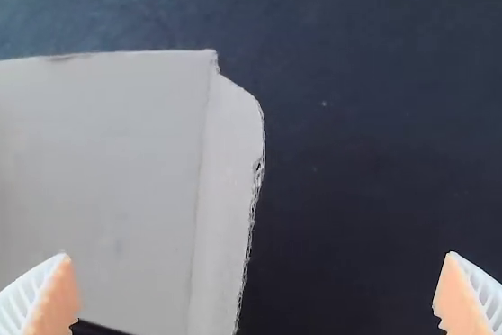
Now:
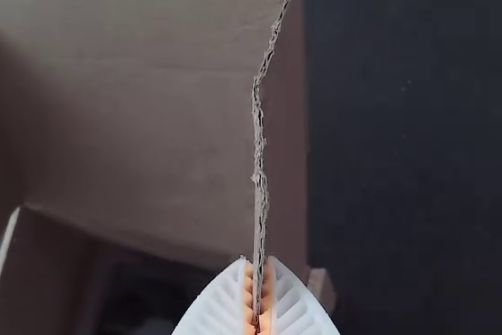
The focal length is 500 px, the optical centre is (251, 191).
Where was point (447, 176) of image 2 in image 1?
[369, 207]
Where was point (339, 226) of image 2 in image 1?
[252, 267]
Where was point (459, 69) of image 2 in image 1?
[387, 80]
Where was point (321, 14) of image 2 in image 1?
[235, 25]
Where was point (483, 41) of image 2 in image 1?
[418, 43]
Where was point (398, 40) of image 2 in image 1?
[317, 49]
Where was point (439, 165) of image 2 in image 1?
[360, 195]
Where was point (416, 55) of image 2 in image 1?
[337, 66]
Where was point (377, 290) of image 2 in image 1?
[292, 333]
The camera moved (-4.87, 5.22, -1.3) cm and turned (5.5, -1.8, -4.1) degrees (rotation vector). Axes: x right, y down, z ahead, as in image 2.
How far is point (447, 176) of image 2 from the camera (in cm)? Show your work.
Same point in image 1: (369, 207)
Lens distortion: too large to triangulate
Depth by eye: about 29.7 cm
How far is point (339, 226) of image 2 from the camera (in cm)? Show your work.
Same point in image 1: (252, 267)
Lens distortion: small
Corrected for the turn = (252, 267) rotated by (-5.5, 1.8, 4.1) degrees = (261, 317)
Disparity in y = 317 - 226 = 91 px
Pixels from centre = 317 - 191 = 126 px
Depth = (focal length * move down - pixels from centre * move ahead) / disparity = (500 * 5.22 - 126 * (-1.3)) / 91 = (2610 - (-163.8)) / 91 = 2773.8 / 91 = 30.5 cm
